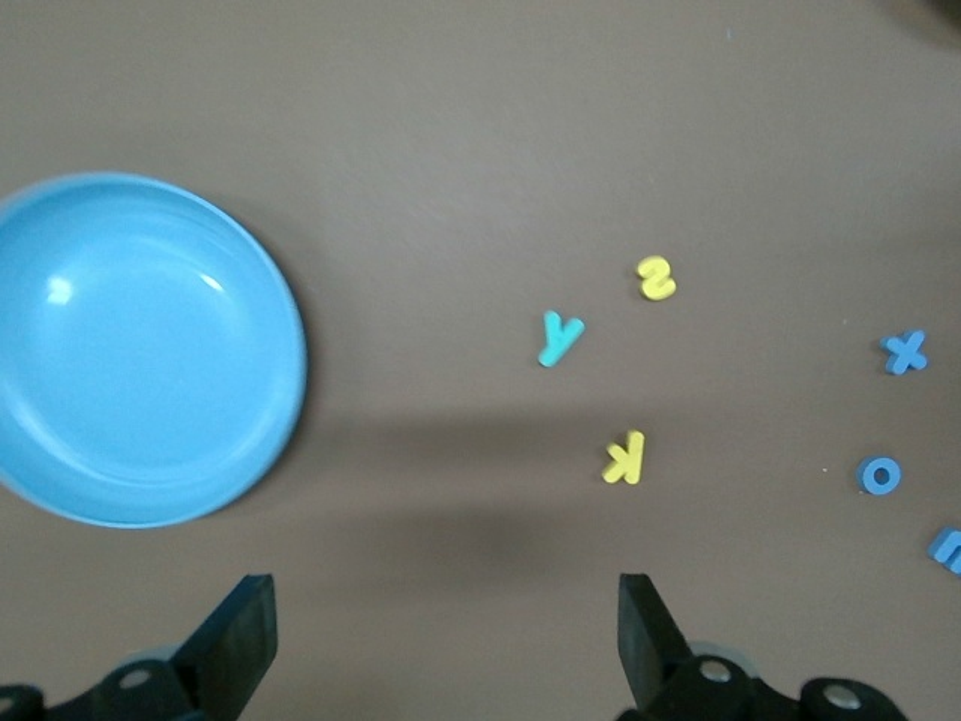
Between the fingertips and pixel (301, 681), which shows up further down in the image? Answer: pixel (301, 681)
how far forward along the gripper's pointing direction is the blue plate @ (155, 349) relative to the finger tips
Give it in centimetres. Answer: about 17.7 cm
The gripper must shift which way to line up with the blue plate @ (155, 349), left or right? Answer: left
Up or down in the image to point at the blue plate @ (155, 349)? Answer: up
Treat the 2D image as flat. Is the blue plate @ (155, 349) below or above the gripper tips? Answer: above
